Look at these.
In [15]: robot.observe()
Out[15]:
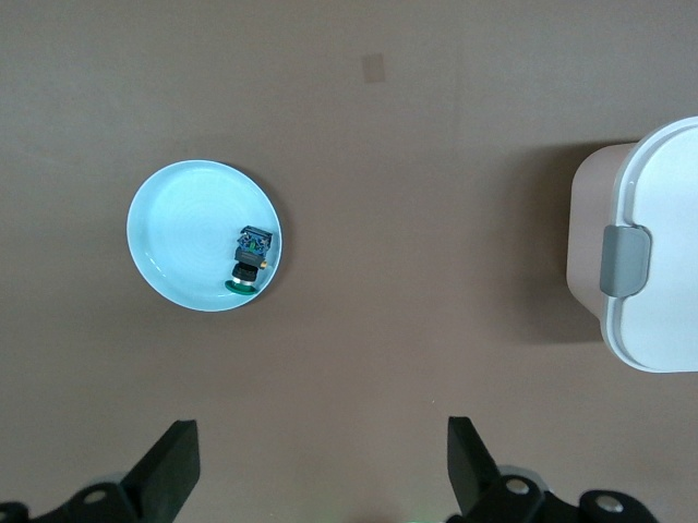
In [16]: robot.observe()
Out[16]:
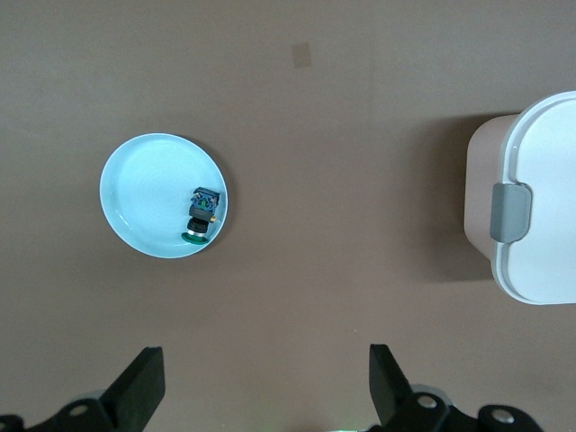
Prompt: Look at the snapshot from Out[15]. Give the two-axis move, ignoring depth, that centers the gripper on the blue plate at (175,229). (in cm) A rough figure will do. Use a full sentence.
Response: Lining the jaws up with the blue plate at (175,229) requires a translation of 21 centimeters to the left and 8 centimeters up.

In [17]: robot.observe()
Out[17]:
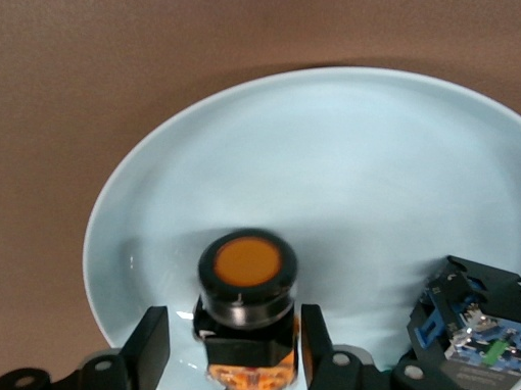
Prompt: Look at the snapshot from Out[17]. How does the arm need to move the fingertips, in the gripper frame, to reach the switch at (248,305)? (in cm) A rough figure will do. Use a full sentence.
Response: Using the gripper's own axes, the move from the fingertips to the switch at (248,305) is 1 centimeter to the right, 2 centimeters up and 3 centimeters back.

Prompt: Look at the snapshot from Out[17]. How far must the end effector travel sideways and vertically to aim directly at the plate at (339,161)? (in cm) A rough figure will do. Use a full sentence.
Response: The sideways and vertical offset from the gripper's axis to the plate at (339,161) is 4 centimeters to the right and 7 centimeters up.

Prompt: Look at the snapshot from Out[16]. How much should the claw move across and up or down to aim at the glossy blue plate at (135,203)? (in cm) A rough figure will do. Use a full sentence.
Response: The planar move that aligns the end effector with the glossy blue plate at (135,203) is 22 centimeters to the left and 5 centimeters up.

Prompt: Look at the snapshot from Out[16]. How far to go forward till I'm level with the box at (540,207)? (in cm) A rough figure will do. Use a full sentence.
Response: For the fingertips to be even with the box at (540,207), the arm must advance 21 centimeters.

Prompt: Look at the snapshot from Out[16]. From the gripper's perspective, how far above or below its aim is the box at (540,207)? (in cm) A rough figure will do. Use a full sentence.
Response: Aligning the fingers with the box at (540,207), as seen in the wrist camera, takes a vertical move of 6 centimeters up.

